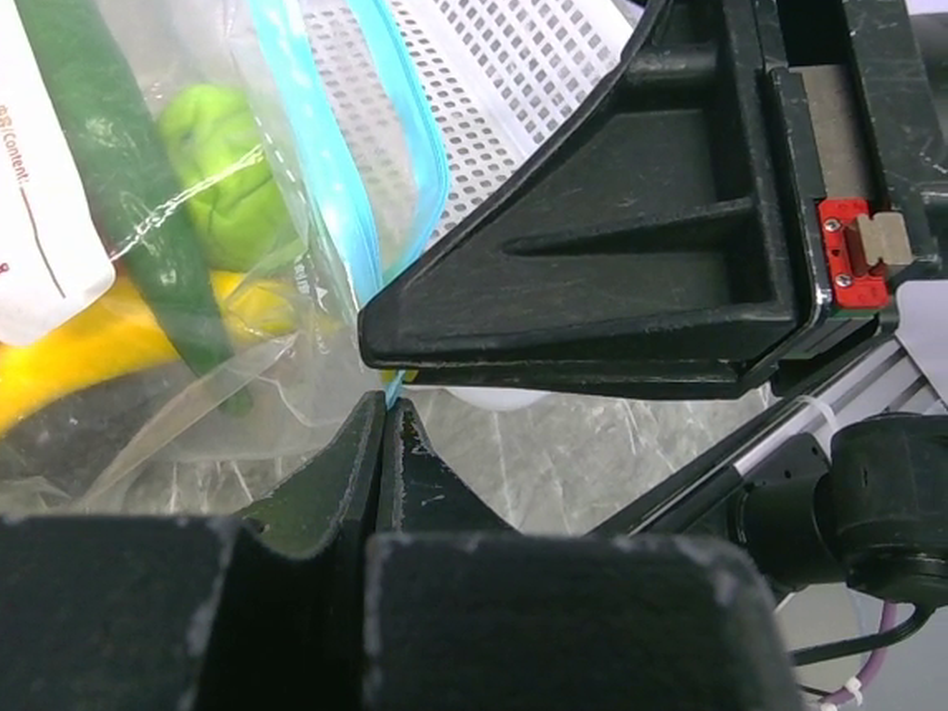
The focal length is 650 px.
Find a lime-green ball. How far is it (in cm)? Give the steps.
Location: (229, 181)
Edges: (192, 87), (256, 263)
Apparent size = √((256 - 192)² + (263 - 87)²) = 187 px
Real size ≈ 4.7 cm
Distance = focal length · real size / apparent size = 650 · 4.7 / 187 = 16.3 cm
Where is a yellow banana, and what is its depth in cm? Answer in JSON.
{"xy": [47, 369], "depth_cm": 15.2}
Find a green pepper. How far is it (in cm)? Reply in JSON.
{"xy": [96, 138], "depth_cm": 15.5}
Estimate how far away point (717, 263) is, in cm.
12.3
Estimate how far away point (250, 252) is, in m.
0.155
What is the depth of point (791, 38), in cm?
12.6
